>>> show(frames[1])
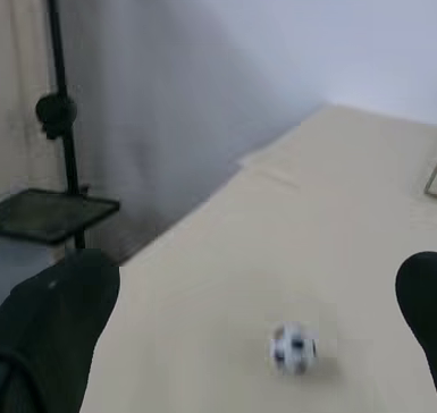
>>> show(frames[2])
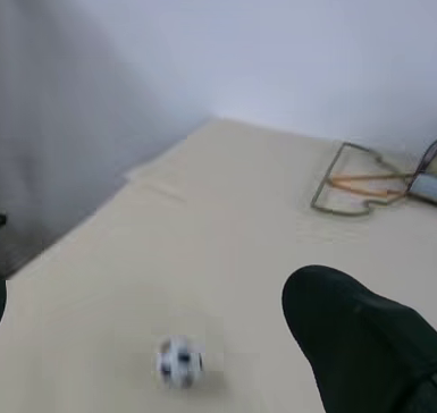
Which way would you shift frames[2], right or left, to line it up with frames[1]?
right
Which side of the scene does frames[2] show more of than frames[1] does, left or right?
right
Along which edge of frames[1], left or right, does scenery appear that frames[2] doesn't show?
left
